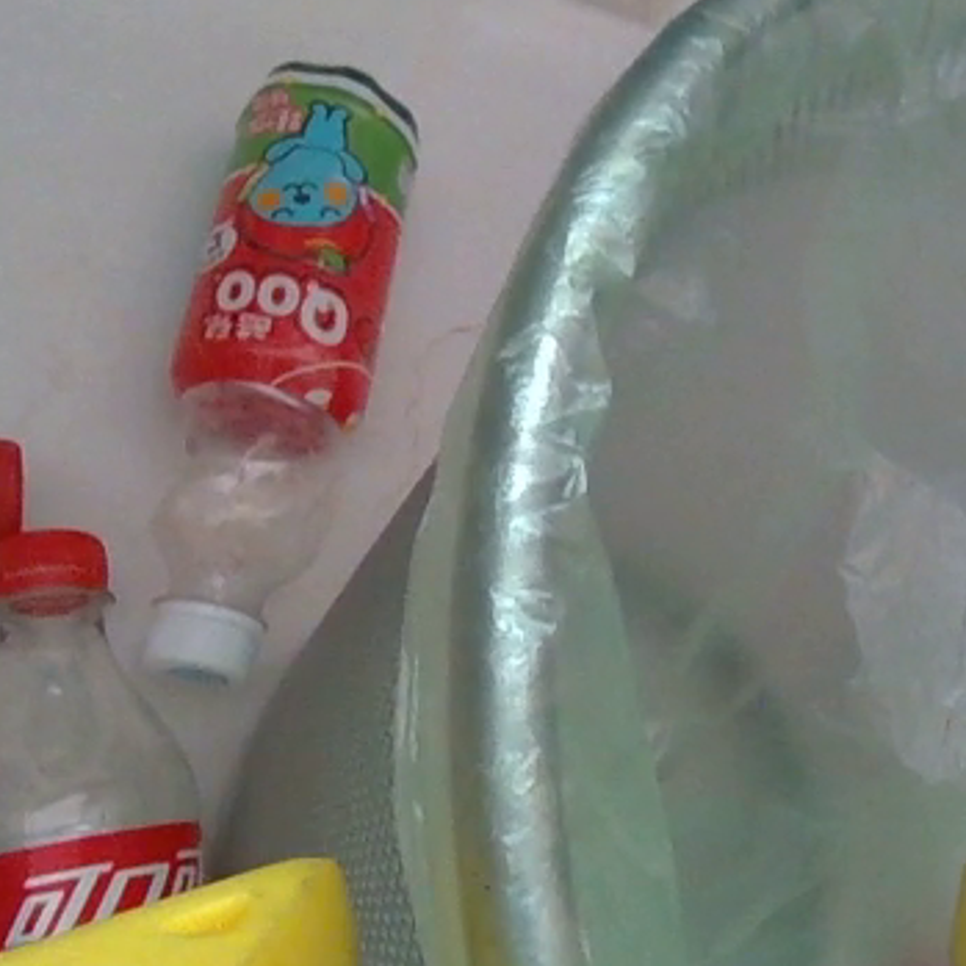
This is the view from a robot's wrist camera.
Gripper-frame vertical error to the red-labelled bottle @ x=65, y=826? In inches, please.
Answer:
4.2 down
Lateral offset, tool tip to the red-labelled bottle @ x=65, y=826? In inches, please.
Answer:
5.4 left
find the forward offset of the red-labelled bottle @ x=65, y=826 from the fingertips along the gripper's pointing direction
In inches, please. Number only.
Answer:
5.1
